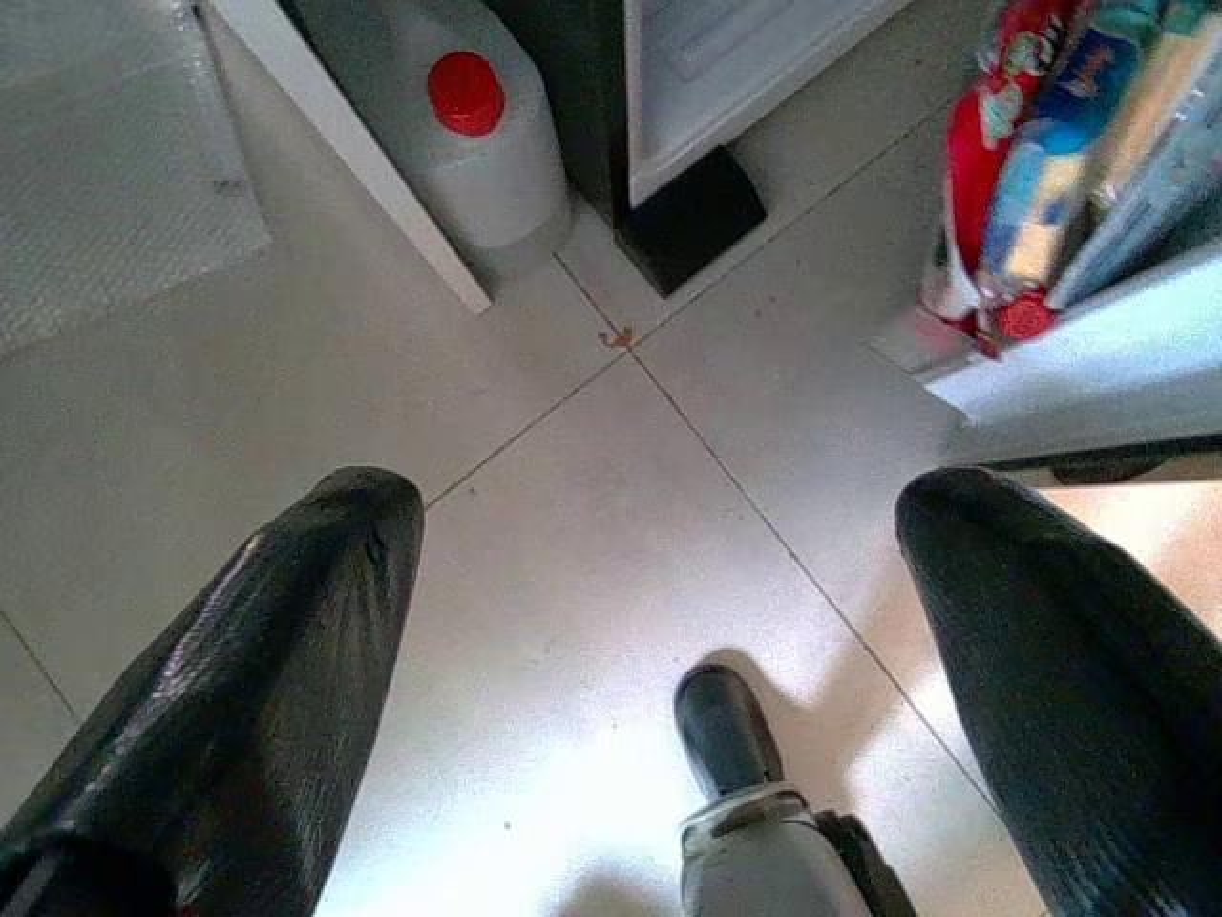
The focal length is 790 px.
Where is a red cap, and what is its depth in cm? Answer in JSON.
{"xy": [466, 119], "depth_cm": 46.1}
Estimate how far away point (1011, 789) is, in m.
0.078
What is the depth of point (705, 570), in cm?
65.3
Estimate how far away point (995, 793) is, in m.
0.081
